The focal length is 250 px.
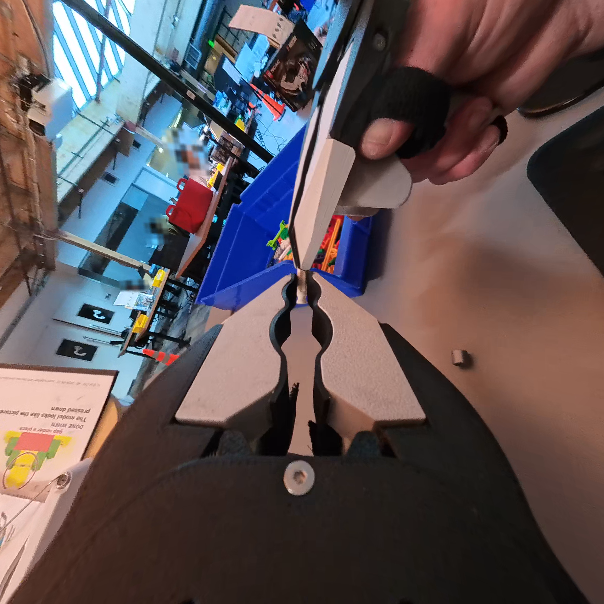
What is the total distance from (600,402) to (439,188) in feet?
0.662

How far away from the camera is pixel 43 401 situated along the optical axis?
0.843 feet

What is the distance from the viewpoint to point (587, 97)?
17.5 cm

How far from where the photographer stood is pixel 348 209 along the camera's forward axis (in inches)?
6.54

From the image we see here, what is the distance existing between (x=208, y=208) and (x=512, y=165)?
103.78 inches

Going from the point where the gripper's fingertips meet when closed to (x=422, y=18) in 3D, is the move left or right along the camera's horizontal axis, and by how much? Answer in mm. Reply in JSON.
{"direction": "right", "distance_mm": 50}

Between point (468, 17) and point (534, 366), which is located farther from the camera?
point (534, 366)

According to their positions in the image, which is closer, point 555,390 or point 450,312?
point 555,390

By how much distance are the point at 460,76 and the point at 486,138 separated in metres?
0.038

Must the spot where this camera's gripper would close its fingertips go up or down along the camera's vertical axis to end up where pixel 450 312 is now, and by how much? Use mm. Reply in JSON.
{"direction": "down", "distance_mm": 24}

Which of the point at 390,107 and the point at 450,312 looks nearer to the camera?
the point at 390,107

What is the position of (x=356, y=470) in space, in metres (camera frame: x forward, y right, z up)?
(0.050, 0.011, -0.033)

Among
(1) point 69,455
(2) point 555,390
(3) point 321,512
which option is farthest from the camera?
(1) point 69,455

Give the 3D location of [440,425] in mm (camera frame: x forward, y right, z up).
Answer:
(62, 34, -30)

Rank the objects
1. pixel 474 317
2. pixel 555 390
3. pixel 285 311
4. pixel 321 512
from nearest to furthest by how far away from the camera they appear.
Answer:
pixel 321 512 < pixel 285 311 < pixel 555 390 < pixel 474 317

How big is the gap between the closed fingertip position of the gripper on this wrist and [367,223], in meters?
0.146

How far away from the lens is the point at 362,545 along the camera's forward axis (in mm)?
41

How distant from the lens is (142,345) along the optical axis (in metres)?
4.829

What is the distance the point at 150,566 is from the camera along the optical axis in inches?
1.54

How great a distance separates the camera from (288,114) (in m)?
4.330

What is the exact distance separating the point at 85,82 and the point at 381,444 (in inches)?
303.44

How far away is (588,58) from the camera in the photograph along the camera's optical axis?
0.179 meters

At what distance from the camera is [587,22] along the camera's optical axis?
4.46 inches

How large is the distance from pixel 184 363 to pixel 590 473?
183 millimetres

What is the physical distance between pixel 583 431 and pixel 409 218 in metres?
0.206

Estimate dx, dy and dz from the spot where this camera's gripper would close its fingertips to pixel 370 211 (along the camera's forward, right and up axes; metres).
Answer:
(0.020, 0.046, 0.046)

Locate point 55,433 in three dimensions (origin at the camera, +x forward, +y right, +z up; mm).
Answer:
(242, -235, -126)
